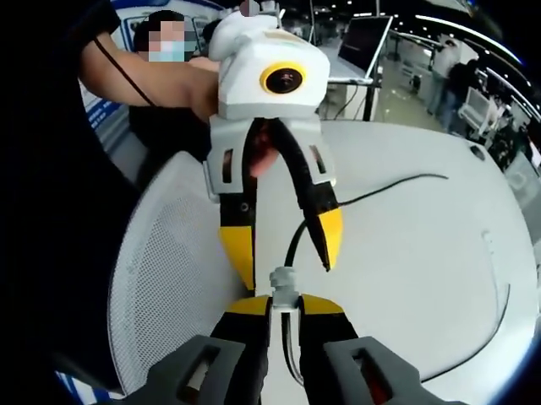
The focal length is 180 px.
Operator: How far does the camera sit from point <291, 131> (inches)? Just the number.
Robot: 5.1
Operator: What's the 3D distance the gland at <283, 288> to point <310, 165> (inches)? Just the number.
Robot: 3.5
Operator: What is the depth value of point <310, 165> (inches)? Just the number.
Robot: 5.1
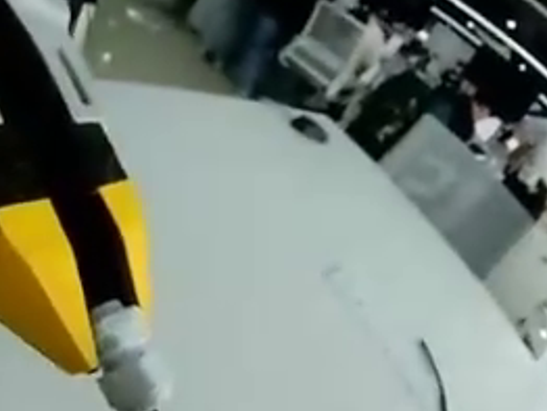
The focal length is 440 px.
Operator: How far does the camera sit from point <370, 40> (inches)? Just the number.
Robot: 113.5
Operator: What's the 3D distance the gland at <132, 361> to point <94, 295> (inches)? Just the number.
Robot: 0.9
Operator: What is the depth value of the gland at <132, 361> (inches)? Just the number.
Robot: 4.1
